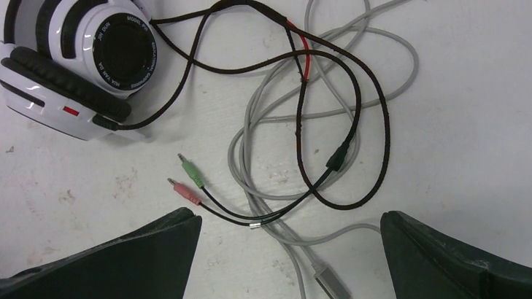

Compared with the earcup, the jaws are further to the right in the image.
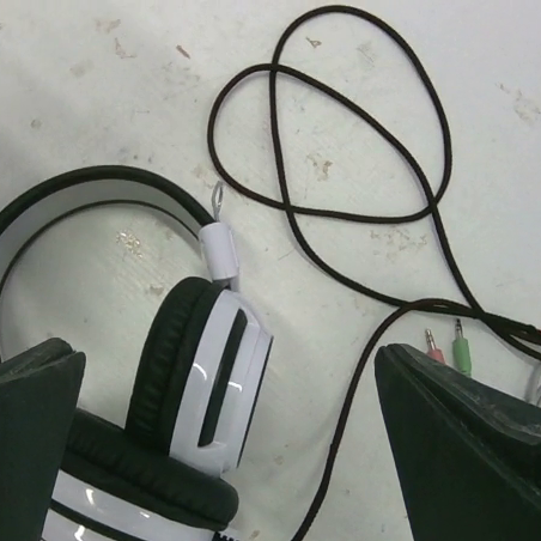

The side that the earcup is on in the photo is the left.
